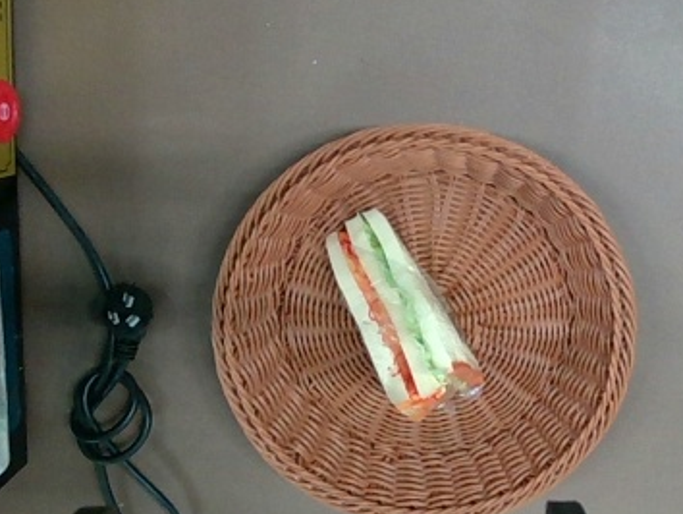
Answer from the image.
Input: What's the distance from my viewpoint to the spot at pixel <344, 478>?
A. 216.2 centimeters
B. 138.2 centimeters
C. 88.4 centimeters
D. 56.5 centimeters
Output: D. 56.5 centimeters
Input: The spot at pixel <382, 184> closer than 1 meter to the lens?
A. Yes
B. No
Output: A. Yes
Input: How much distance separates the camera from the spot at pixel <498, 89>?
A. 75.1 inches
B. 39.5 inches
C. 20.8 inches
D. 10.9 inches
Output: C. 20.8 inches
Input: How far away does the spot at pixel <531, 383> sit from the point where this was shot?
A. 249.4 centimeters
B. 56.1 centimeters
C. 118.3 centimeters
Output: B. 56.1 centimeters
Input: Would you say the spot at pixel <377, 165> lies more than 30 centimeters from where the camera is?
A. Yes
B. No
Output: A. Yes
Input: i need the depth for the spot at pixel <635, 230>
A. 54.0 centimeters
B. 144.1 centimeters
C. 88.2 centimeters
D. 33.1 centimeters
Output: A. 54.0 centimeters
